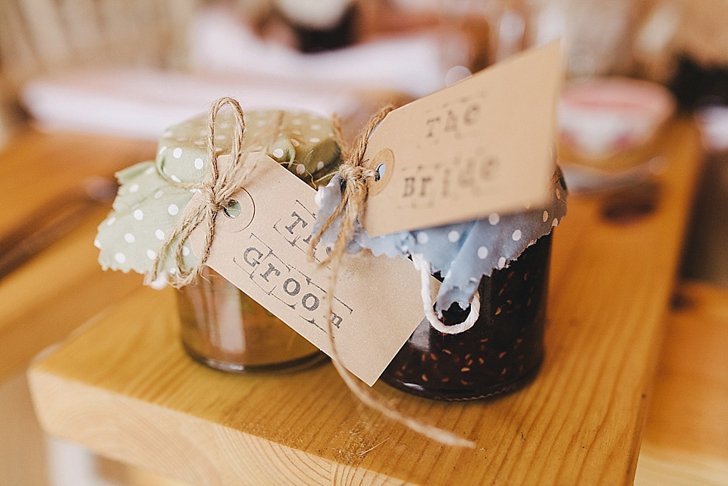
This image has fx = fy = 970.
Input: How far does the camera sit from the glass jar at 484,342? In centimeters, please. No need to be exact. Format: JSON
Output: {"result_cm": 30}
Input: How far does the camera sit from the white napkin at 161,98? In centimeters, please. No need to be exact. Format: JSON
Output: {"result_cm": 67}
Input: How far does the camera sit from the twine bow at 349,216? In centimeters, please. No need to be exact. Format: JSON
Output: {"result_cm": 29}
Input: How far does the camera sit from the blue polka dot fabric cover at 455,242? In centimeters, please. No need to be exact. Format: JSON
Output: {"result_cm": 28}
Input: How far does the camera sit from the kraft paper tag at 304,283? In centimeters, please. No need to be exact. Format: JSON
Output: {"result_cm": 30}
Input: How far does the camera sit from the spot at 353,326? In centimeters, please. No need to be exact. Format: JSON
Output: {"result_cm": 30}
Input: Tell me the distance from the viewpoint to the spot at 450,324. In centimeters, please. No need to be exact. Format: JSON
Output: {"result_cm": 30}
